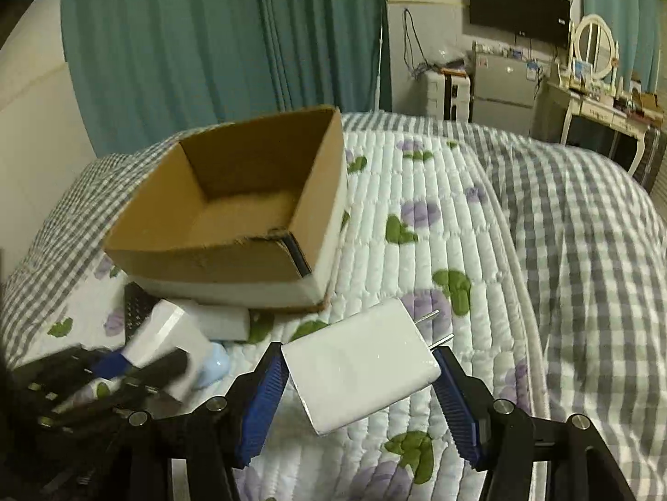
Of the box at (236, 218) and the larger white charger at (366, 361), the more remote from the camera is the box.
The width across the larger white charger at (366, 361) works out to 0.052 m.
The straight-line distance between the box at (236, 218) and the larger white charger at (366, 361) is 0.303 m.
